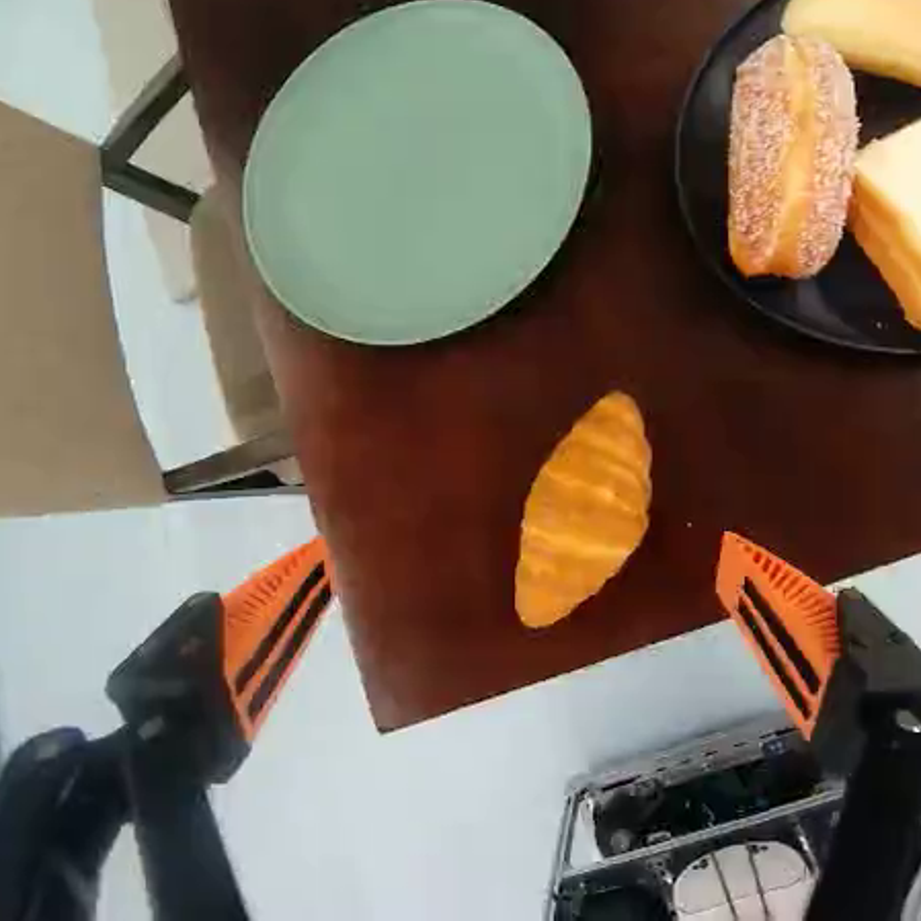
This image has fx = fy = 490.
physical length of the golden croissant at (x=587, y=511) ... 14.3 cm.
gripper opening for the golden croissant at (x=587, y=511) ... 6.7 cm.
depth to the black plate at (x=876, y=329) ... 28.3 cm.
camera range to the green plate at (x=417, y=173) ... 35.0 cm.
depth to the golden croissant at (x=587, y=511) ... 26.5 cm.
